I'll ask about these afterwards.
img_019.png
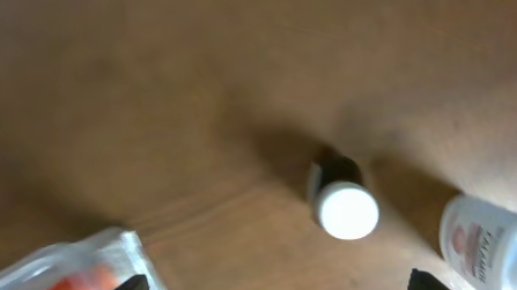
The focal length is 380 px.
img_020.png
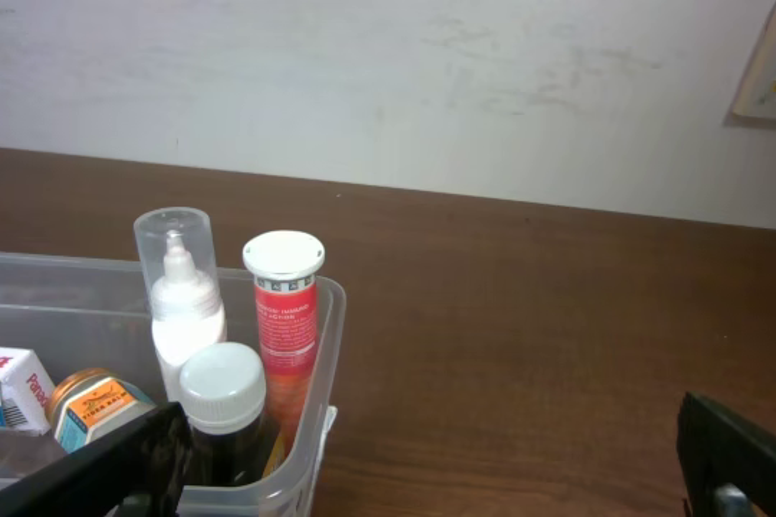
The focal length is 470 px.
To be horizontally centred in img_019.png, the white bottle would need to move left.
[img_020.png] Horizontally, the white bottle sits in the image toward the left.
